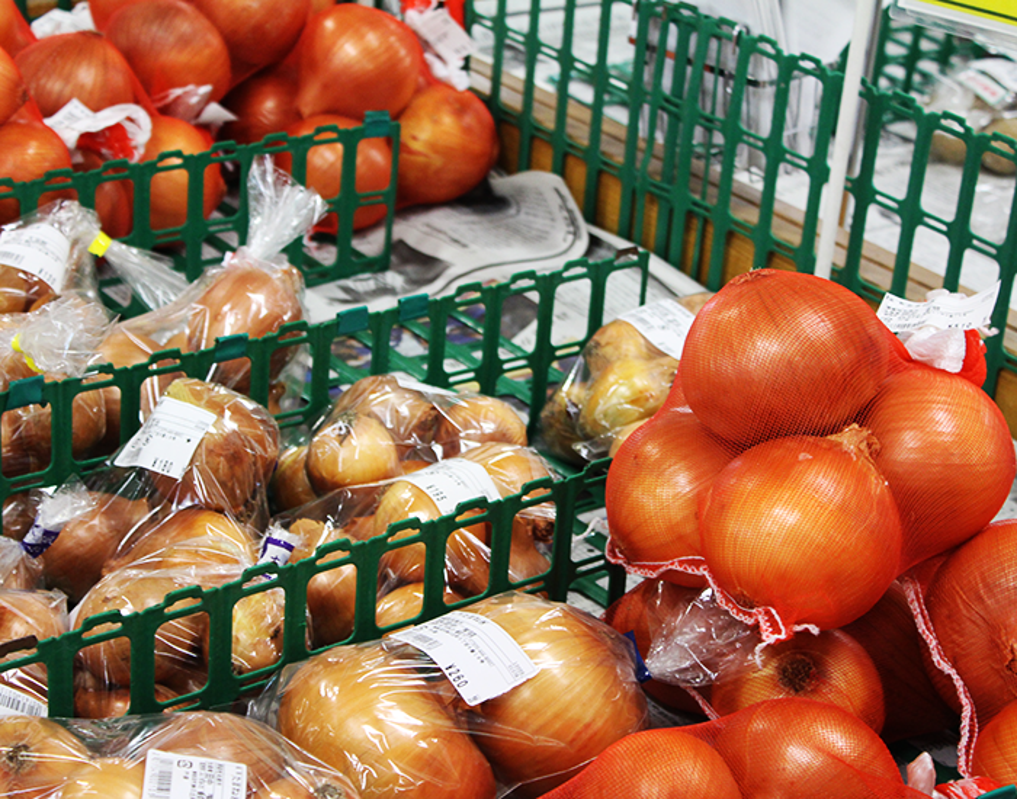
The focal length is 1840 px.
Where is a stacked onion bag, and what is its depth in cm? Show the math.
Position in the image: (804, 458)
Edge pixels: (606, 499), (1004, 420)
Size in pixels = √((1004 - 606)² + (499 - 420)²) = 406 px
Actual size ≈ 17.7 cm
Distance = focal length · actual size / size in pixels = 1840 · 17.7 / 406 = 80.2 cm
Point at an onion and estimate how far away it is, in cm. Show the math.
Position in the image: (802, 529)
Edge pixels: (712, 485), (895, 573)
Size in pixels = √((895 - 712)² + (573 - 485)²) = 203 px
Actual size ≈ 8.5 cm
Distance = focal length · actual size / size in pixels = 1840 · 8.5 / 203 = 77.0 cm
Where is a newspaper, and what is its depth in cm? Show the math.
Position in the image: (464, 244)
Edge pixels: (307, 299), (577, 207)
Size in pixels = √((577 - 307)² + (299 - 207)²) = 285 px
Actual size ≈ 21.2 cm
Distance = focal length · actual size / size in pixels = 1840 · 21.2 / 285 = 136.9 cm
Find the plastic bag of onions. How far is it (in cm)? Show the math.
Position in the image: (618, 379)
Edge pixels: (554, 453), (690, 295)
Size in pixels = √((690 - 554)² + (453 - 295)²) = 208 px
Actual size ≈ 12.0 cm
Distance = focal length · actual size / size in pixels = 1840 · 12.0 / 208 = 106.2 cm
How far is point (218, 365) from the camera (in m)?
0.997
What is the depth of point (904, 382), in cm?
81.9
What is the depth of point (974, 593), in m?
0.802
